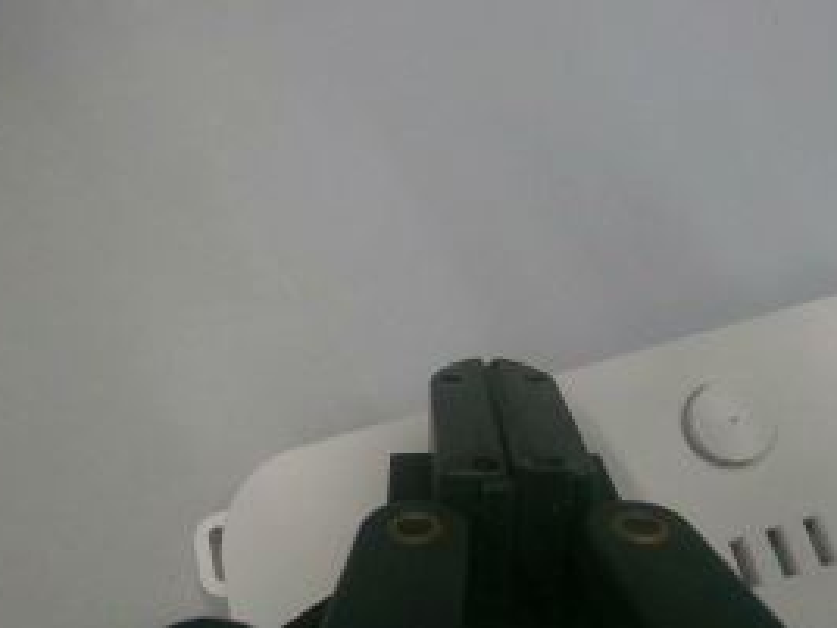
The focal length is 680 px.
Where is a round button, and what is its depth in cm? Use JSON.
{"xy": [729, 423], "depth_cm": 11.2}
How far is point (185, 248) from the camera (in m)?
0.164
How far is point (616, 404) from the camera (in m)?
0.115
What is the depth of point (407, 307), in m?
0.156
